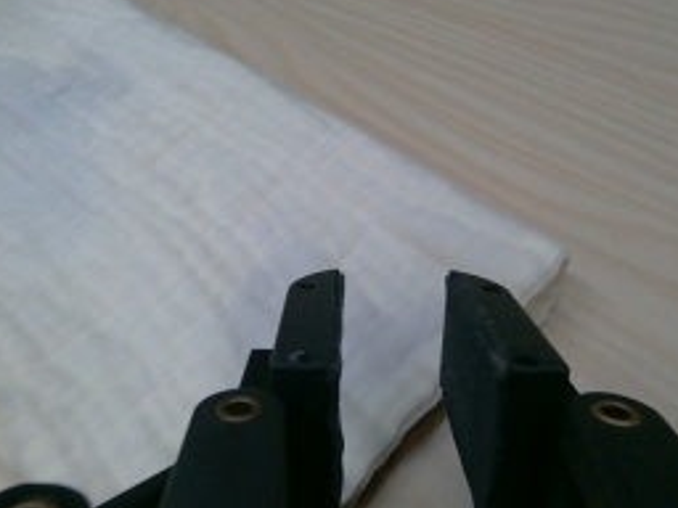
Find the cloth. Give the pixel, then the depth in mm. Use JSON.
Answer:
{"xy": [107, 210], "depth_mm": 194}

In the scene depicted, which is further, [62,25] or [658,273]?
[62,25]

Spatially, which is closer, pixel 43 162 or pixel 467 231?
pixel 467 231

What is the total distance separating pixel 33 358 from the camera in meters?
0.16

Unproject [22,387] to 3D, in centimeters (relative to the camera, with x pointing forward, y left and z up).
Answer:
(15.6, 8.7, -3.7)

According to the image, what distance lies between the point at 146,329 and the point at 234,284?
0.03 meters

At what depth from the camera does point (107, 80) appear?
0.23 m

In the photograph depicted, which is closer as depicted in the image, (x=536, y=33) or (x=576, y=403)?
(x=576, y=403)

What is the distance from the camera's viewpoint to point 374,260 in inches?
6.77

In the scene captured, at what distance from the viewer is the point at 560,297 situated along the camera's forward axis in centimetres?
16.4

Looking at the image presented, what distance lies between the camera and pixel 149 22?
0.846 ft

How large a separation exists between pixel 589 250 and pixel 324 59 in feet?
0.42

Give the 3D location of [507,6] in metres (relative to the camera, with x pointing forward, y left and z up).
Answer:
(0.250, -0.072, 0.106)

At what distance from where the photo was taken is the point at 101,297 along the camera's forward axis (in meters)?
0.17

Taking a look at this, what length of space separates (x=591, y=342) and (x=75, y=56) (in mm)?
229

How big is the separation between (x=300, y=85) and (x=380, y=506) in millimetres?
158

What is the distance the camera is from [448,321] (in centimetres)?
9.5

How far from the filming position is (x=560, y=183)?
189 mm
